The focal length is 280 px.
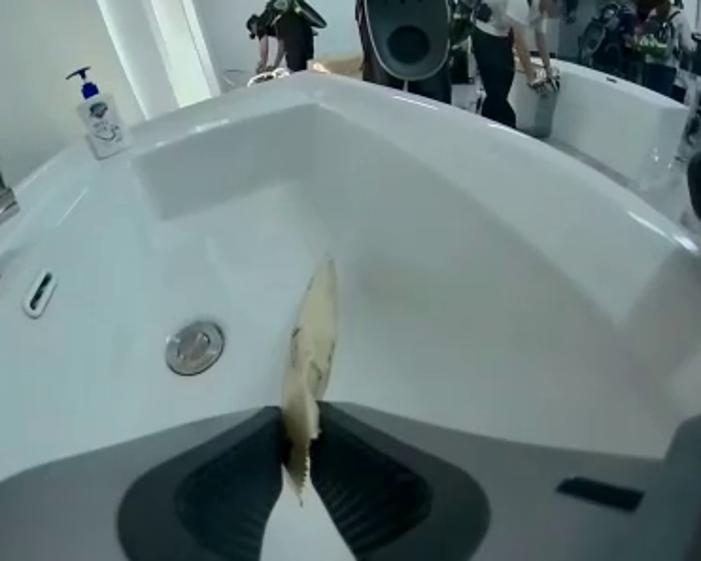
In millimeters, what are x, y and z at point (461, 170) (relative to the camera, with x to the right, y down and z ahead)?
(77, -73, 185)

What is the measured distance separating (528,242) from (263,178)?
15.61 inches

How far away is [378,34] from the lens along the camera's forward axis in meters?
0.966

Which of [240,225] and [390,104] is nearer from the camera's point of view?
[390,104]

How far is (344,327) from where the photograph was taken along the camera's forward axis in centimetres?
26.5

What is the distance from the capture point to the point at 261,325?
0.270 metres

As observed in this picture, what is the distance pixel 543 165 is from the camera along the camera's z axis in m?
0.153

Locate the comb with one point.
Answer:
(308, 335)

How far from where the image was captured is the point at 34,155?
0.355 metres

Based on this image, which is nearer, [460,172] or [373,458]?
[373,458]

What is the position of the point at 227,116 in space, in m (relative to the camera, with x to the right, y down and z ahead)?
(-0.191, -0.269, 0.390)

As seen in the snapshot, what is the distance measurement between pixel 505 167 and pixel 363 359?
0.180m

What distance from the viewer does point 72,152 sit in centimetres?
33.4

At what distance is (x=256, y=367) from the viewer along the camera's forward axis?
0.793 ft

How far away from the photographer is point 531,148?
0.534 feet

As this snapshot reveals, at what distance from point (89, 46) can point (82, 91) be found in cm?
71.2

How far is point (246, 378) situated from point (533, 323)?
218 millimetres
